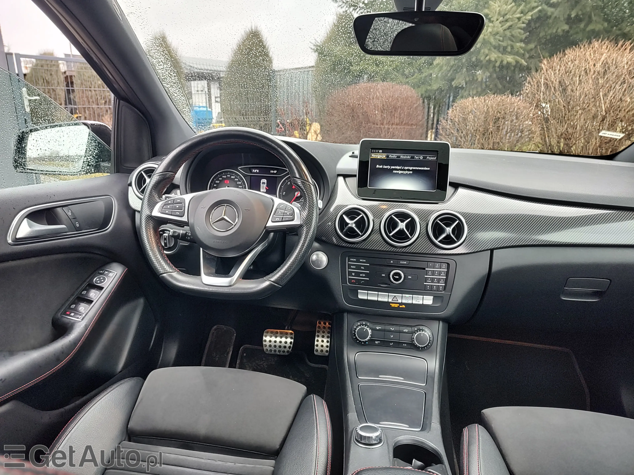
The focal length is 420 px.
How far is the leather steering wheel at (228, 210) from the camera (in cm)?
87.2
